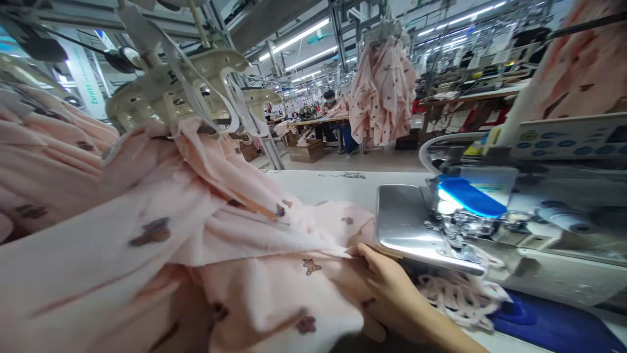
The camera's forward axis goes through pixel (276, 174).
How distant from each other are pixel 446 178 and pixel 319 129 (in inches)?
109.64

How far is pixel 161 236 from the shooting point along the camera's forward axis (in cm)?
15.8

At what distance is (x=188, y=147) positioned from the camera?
0.222m

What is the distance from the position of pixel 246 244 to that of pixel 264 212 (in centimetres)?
6.9

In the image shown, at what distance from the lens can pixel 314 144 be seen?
2420 mm

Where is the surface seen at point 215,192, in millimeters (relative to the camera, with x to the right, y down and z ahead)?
(-106, 41, 268)

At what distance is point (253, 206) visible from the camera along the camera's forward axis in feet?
0.885

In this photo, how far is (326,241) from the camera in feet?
1.142

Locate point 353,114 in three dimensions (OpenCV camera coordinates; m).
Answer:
(0.806, -0.820, 1.582)

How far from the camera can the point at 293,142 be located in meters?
2.906

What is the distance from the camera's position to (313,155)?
93.77 inches

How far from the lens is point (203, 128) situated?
253 millimetres

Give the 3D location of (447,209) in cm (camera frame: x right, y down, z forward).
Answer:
(23.8, 6.5, 21.2)

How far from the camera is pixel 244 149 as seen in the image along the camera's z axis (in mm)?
2590
